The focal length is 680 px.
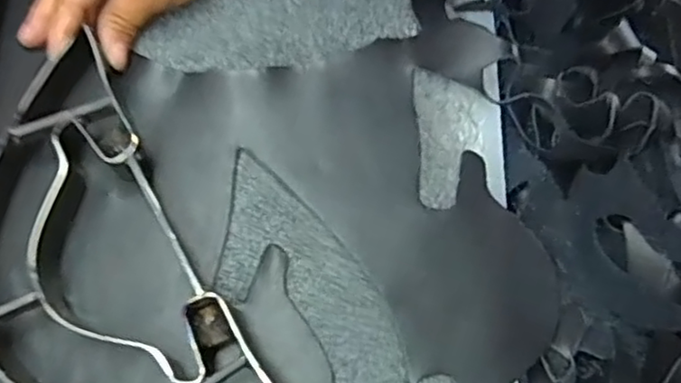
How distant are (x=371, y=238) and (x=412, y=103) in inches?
3.38

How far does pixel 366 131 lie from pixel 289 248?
0.269 feet

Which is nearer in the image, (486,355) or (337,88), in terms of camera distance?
(486,355)

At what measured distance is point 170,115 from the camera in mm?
408

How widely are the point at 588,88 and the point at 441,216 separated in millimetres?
110

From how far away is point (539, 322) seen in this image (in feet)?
1.196

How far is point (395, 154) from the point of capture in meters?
0.392

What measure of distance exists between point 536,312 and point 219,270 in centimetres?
17.3

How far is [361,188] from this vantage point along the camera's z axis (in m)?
0.389

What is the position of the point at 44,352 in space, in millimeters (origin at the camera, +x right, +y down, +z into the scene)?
(-160, 86, 367)

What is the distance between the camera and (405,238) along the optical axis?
380 mm

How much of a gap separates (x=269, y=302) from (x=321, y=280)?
31 millimetres

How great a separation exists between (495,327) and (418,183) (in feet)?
0.291

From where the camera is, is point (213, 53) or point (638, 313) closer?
point (638, 313)

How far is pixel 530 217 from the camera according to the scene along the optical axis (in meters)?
0.412

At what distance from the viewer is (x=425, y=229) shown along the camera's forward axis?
0.380 meters

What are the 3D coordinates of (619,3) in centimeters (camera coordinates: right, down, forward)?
(18.7, -12.7, 45.2)

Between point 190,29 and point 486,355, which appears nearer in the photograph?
point 486,355

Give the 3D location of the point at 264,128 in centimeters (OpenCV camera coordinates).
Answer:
(-4.6, -3.8, 40.3)

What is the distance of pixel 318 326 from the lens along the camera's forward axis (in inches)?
14.61

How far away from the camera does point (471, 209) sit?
0.384m
